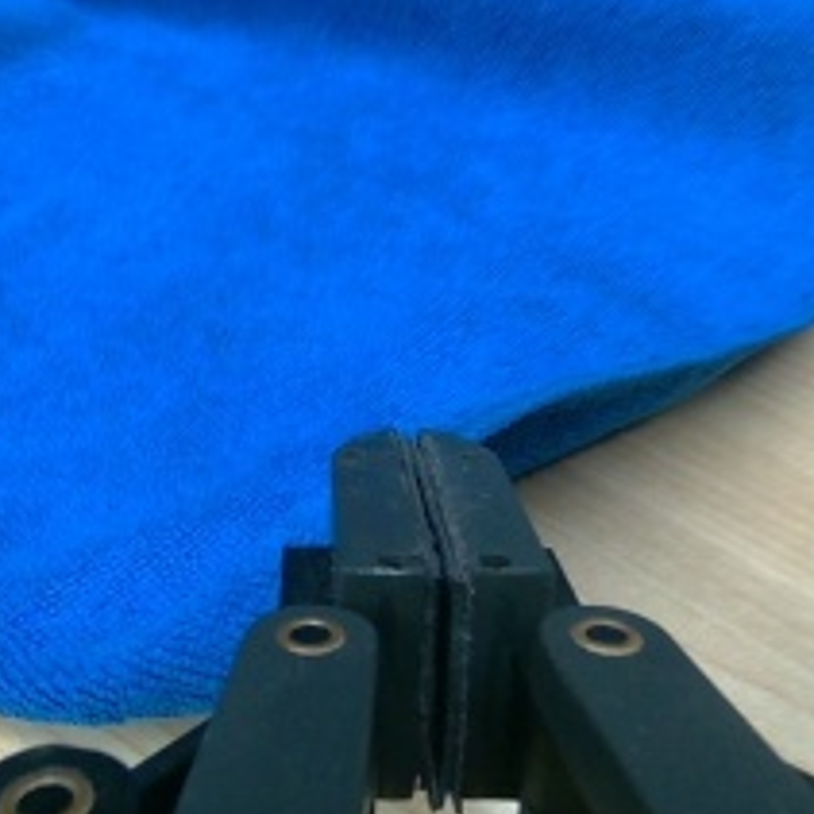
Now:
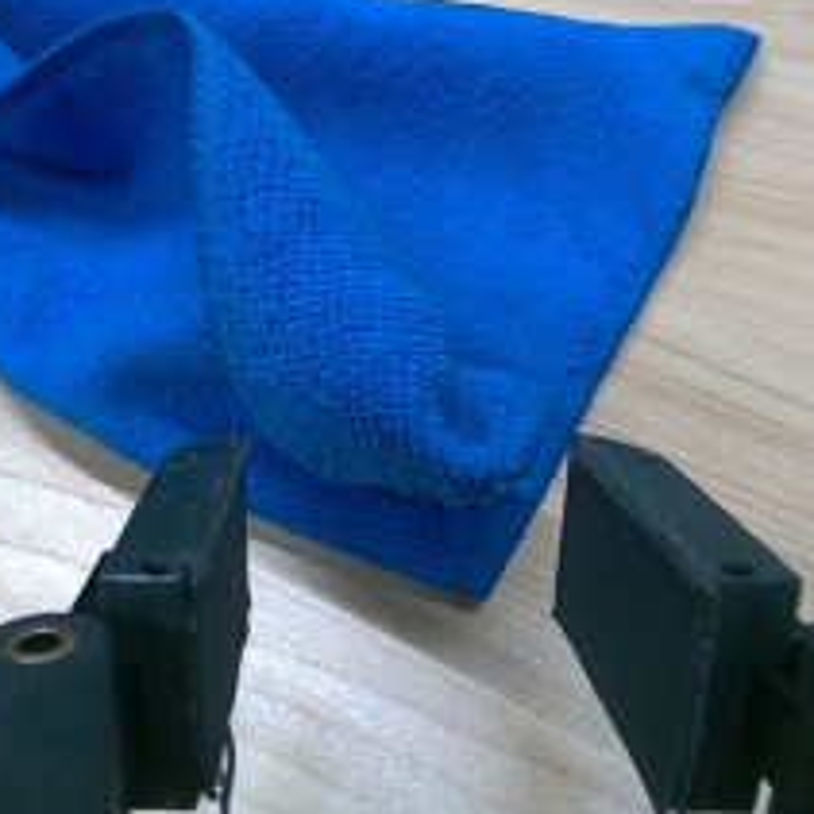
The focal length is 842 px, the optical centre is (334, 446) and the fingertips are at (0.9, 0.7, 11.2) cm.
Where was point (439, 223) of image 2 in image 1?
[676, 180]
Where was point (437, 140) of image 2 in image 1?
[681, 95]
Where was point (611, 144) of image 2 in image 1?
out of view
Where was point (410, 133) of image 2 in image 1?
[653, 86]
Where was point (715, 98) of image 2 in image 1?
out of view
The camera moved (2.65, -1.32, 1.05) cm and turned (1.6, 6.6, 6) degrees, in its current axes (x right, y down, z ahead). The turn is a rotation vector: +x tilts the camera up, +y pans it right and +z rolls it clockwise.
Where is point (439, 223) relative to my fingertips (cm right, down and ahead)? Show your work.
Same point in image 1: (676, 180)
Lens distortion: small
Corrected for the turn = (676, 180) rotated by (-1.6, -6.6, -6) degrees = (539, 187)
Disparity in x = 539 - 439 = 100 px
Pixels from centre = 539 - 334 = 205 px
Depth = (focal length * move right - pixels from centre * move ahead) / disparity = (842 * 2.65 - 205 * 1.05) / 100 = (2231.3 - 215.25) / 100 = 2016.05 / 100 = 20.2 cm
Right of the camera = (x - centre x) * depth / focal length = (439 - 334) * 20.2 / 842 = 2.5 cm
Down from the camera = (y - centre y) * depth / focal length = (223 - 446) * 20.2 / 842 = -5.3 cm
Offset = (right, down, depth) - fingertips = (2.5, -5.3, 20.2) - (0.9, 0.7, 11.2) = (1.6, -6.0, 9.0) cm
Would the fingertips close on that exact spot? no
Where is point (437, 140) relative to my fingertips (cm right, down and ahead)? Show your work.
Same point in image 1: (681, 95)
Lens distortion: small
Corrected for the turn = (681, 95) rotated by (-1.6, -6.6, -6) degrees = (534, 107)
Disparity in x = 534 - 437 = 97 px
Pixels from centre = 534 - 334 = 200 px
Depth = (focal length * move right - pixels from centre * move ahead) / disparity = (842 * 2.65 - 200 * 1.05) / 97 = (2231.3 - 210) / 97 = 2021.3 / 97 = 20.8 cm
Right of the camera = (x - centre x) * depth / focal length = (437 - 334) * 20.8 / 842 = 2.5 cm
Down from the camera = (y - centre y) * depth / focal length = (140 - 446) * 20.8 / 842 = -7.6 cm
Offset = (right, down, depth) - fingertips = (2.5, -7.6, 20.8) - (0.9, 0.7, 11.2) = (1.6, -8.3, 9.6) cm
Would the fingertips close on that exact spot? no
